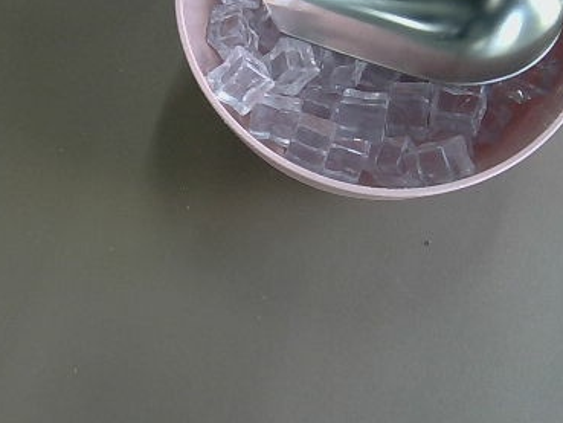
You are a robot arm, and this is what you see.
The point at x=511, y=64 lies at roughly 13 in from the camera.
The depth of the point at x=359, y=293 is 16 in.
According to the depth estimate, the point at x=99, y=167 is 16 in from the camera.
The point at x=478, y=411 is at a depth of 15 in.
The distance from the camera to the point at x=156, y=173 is 16 in.
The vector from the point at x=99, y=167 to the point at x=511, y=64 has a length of 9 in.
